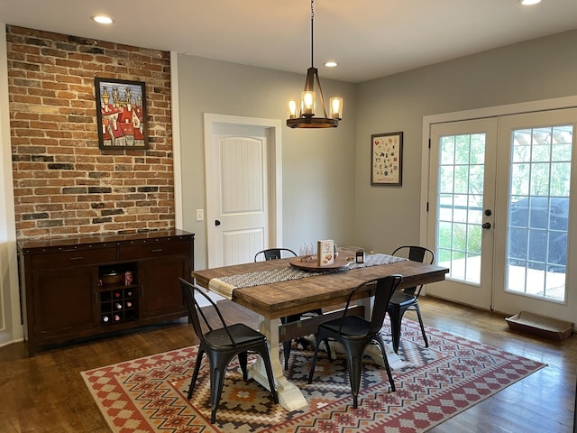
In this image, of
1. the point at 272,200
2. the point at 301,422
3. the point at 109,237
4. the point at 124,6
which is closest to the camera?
the point at 301,422

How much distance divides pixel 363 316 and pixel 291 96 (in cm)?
300

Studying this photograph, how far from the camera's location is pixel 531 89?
4.10m

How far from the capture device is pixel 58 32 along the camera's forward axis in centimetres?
376

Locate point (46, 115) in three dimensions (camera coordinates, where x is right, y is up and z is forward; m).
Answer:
(-2.12, 0.88, 3.80)

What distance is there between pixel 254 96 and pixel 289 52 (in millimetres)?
750

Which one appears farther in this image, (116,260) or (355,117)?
(355,117)

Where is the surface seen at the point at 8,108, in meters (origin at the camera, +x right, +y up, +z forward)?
(-2.33, 0.90, 3.61)

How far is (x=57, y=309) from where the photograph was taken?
11.6ft

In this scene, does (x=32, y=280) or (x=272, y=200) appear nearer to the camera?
(x=32, y=280)

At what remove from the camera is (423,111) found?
5074 millimetres

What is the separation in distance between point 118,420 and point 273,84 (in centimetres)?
387

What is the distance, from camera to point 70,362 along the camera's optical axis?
11.0ft

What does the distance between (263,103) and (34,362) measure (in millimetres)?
3414

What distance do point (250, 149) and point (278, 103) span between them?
65 centimetres

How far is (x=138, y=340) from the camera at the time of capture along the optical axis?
3783mm

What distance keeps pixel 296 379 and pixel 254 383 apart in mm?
290

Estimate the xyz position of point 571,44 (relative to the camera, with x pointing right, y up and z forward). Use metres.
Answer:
(2.47, 1.50, 3.79)

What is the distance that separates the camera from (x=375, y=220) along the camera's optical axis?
227 inches

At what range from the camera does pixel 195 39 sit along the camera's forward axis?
4.00 metres

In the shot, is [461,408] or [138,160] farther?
[138,160]

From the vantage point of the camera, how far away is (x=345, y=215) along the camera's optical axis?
5.97 meters

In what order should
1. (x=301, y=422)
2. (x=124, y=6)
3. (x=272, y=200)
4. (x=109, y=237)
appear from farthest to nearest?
1. (x=272, y=200)
2. (x=109, y=237)
3. (x=124, y=6)
4. (x=301, y=422)
